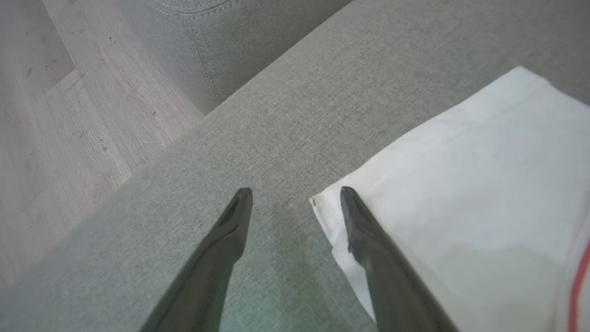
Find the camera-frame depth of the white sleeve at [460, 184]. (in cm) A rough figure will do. About 10 centimetres.
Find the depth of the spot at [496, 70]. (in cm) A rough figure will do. About 12 centimetres.
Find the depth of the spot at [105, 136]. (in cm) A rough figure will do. About 58 centimetres.
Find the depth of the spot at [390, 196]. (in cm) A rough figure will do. About 11 centimetres.
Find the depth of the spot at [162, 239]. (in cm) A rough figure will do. About 13 centimetres.
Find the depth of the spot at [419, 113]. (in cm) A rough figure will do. About 12 centimetres.
